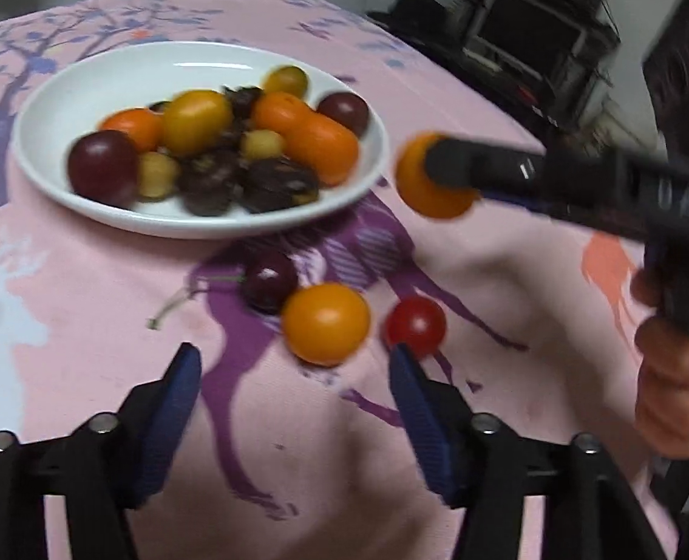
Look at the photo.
<question>Compared with the white oval plate located at (69, 101), is the red tomato located at (416, 324) farther from the camera? Format: JSON</question>
<answer>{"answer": false}</answer>
<question>Give me the depth of the yellow-orange fruit located at (325, 323). Measure in mm. Format: JSON</question>
<answer>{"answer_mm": 144}</answer>
<question>I need the depth offset of the spot at (78, 265) relative to the spot at (416, 528), please. Measure in mm. Format: JSON</question>
<answer>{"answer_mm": 21}</answer>
<question>Which has the larger distance to the camera, the spot at (389, 71) or the spot at (237, 362)? Format: JSON</question>
<answer>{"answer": "spot at (389, 71)"}</answer>
